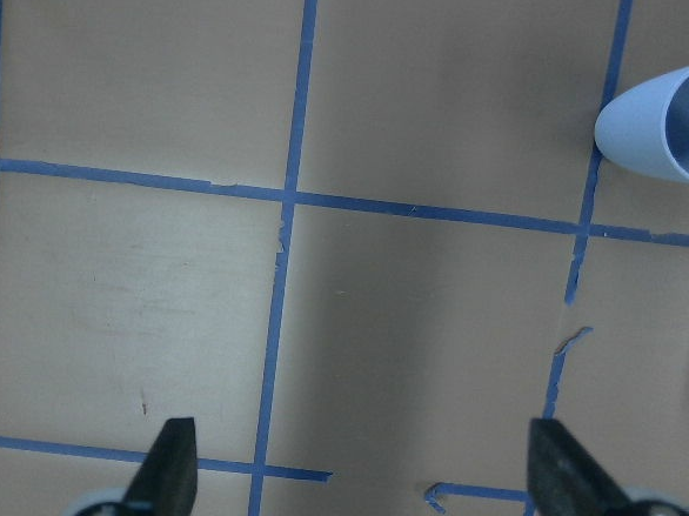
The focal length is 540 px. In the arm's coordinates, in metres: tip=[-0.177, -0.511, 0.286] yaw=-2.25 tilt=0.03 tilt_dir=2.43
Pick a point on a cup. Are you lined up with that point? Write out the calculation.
Cup: at (643, 125)
Where the gripper would land: (331, 259)
Error right in the picture ≈ 0.196 m
Error up in the picture ≈ 0.102 m
Picture right, in the arm's axes = (cos(yaw), sin(yaw)) = (cos(-2.25), sin(-2.25)) = (-0.628, -0.778)
Picture up, in the arm's axes = (-sin(yaw), cos(yaw)) = (0.778, -0.628)
Move = error right * picture right + error up * picture up = 0.196 * (-0.628, -0.778) + 0.102 * (0.778, -0.628) = (-0.044, -0.217) m
Target = tip + move = (-0.177, -0.511) + (-0.044, -0.217) = (-0.221, -0.728) m
Length of the move = sqrt((-0.044)^2 + (-0.217)^2) = 0.221 m
Lined up (within 0.02 m)? 0.221 >= 0.02, so no
